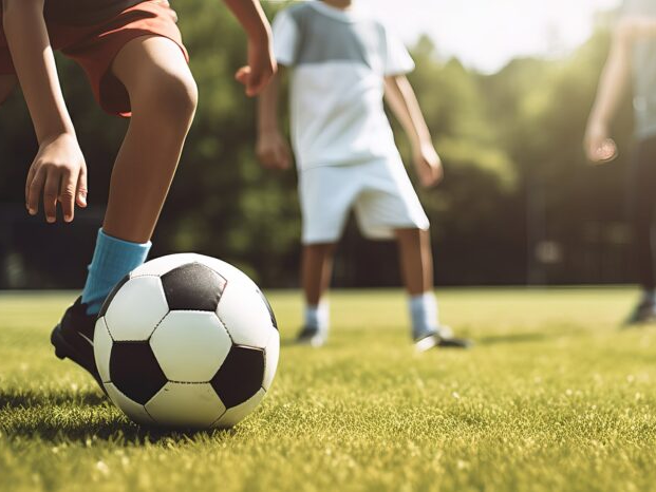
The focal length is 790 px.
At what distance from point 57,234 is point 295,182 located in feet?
29.1

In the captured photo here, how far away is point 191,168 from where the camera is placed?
26.4m

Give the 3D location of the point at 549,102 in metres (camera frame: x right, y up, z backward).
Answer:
(10.41, 6.73, -36.50)

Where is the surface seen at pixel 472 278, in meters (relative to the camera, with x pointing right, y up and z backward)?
(5.70, -1.27, -30.86)

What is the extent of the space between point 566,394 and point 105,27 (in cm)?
193

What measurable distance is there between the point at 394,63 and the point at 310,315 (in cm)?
171

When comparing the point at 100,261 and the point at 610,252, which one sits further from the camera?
the point at 610,252

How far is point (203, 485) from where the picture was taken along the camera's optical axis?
1.51m

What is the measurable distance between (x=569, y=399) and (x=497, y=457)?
94 cm

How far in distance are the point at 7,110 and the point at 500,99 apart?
31.6m

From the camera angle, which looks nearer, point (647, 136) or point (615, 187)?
point (647, 136)

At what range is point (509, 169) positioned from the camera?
3555 centimetres

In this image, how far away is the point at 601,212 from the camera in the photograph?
34.2 meters

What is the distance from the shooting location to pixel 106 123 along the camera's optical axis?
23805 mm

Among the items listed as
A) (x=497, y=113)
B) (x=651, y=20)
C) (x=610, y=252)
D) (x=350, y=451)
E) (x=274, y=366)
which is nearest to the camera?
(x=350, y=451)

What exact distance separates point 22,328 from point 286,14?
3718 mm

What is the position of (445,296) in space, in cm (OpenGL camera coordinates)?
(295, -126, -1977)

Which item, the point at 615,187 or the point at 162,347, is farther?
the point at 615,187

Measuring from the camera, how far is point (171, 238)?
1036 inches

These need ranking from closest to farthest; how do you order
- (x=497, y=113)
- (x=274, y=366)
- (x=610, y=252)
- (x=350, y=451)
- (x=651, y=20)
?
(x=350, y=451)
(x=274, y=366)
(x=651, y=20)
(x=610, y=252)
(x=497, y=113)

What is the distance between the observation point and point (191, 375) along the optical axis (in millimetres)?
2029

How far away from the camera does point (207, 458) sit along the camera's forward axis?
1727 mm

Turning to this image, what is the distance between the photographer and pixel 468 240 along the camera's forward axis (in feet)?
107
